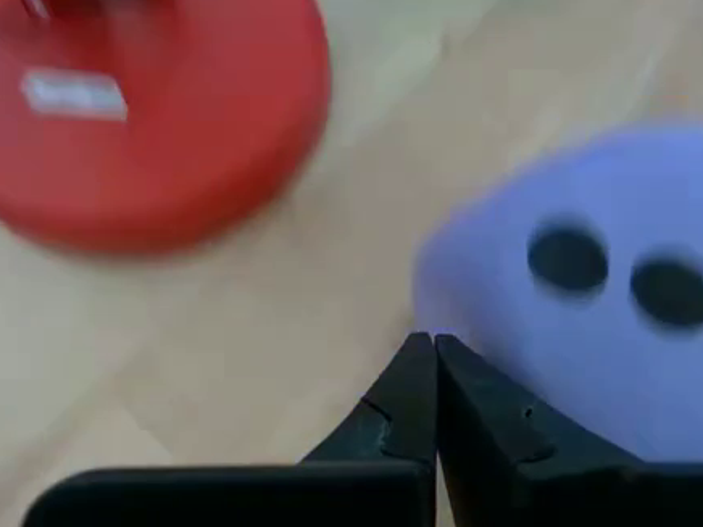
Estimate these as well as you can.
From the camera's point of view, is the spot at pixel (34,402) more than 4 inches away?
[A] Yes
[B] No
A
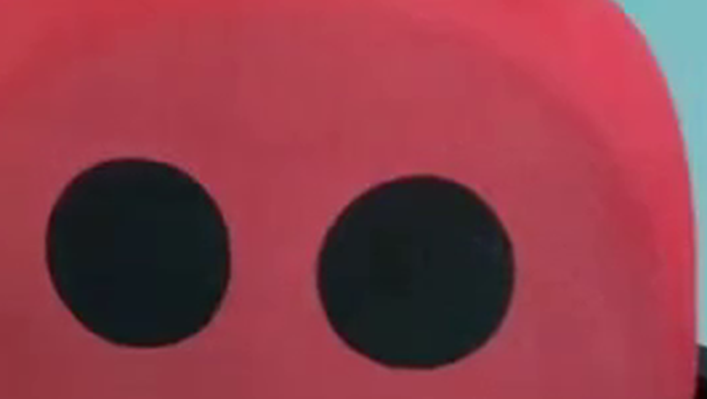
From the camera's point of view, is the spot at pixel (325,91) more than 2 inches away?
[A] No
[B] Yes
B
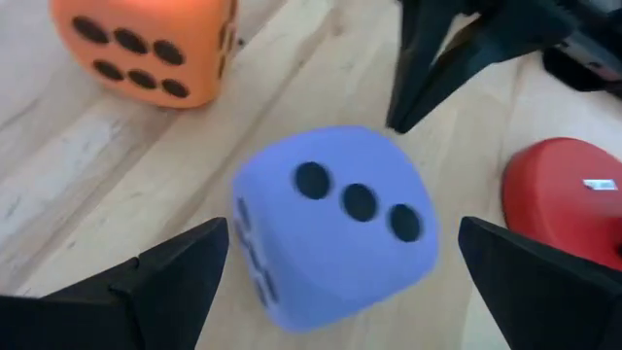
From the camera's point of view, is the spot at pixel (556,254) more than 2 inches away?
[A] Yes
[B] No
A
